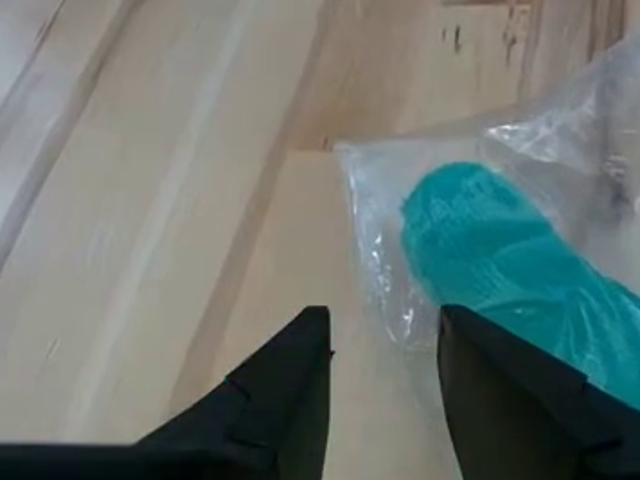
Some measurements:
Query: Which has the larger depth value, the spot at pixel x=633, y=177 or the teal bandage at x=545, y=292? Reply in plain English.
Result: I'd go with the spot at pixel x=633, y=177.
Query: Which has the larger depth value, the spot at pixel x=182, y=160 or the spot at pixel x=20, y=4? Reply in plain English.
Result: I'd go with the spot at pixel x=20, y=4.
Query: Which has the larger depth value, the spot at pixel x=184, y=324 or the spot at pixel x=470, y=392? Reply in plain English.
Result: I'd go with the spot at pixel x=184, y=324.
Query: Which has the larger depth value, the spot at pixel x=585, y=441 or the spot at pixel x=76, y=439? Reply in plain English.
Result: I'd go with the spot at pixel x=76, y=439.
Query: how far is it the teal bandage at x=545, y=292 to the spot at pixel x=76, y=439
Reply in plain English.
Result: 17.1 cm
